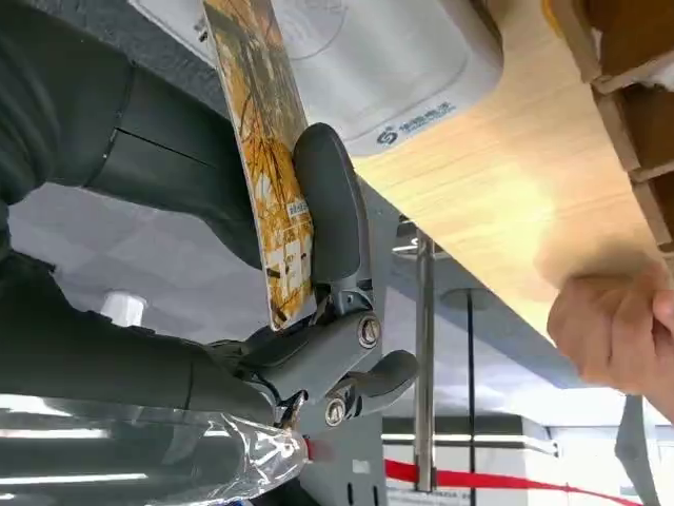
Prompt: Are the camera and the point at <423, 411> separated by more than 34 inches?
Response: yes

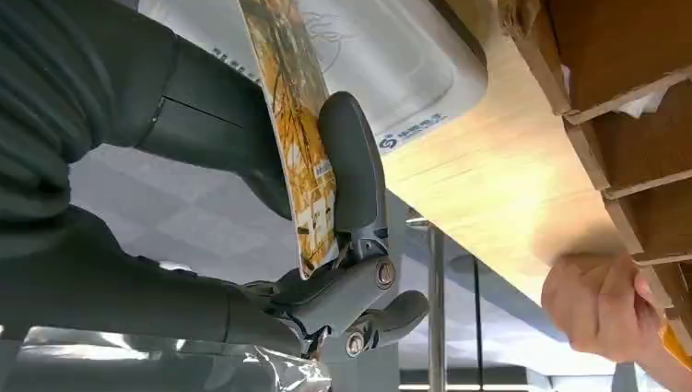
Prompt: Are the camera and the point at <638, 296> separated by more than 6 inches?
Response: yes

